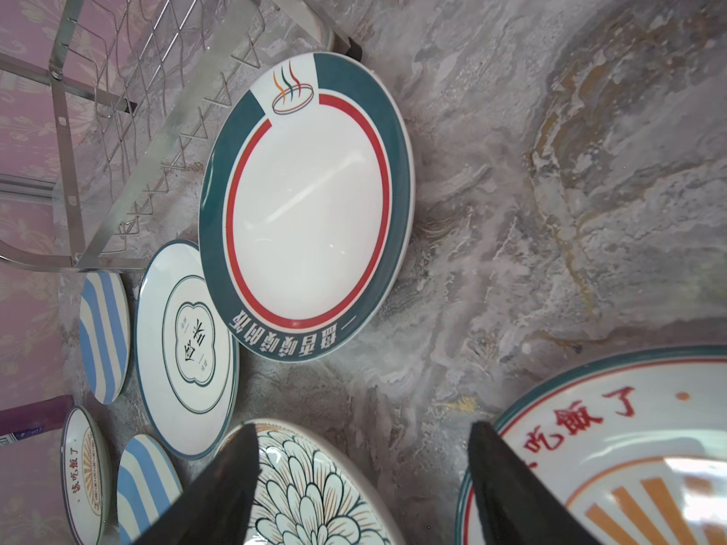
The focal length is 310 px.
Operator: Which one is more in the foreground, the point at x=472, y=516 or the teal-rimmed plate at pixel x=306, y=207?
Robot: point at x=472, y=516
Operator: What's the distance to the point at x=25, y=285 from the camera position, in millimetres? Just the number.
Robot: 658
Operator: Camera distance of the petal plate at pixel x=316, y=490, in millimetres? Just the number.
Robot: 224
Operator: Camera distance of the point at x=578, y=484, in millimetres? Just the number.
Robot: 139
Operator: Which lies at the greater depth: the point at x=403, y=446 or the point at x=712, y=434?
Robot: point at x=403, y=446
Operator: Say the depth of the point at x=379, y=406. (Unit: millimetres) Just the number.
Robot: 204
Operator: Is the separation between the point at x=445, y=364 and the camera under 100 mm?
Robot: no
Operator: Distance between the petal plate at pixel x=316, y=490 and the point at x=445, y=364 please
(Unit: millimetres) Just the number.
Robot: 135
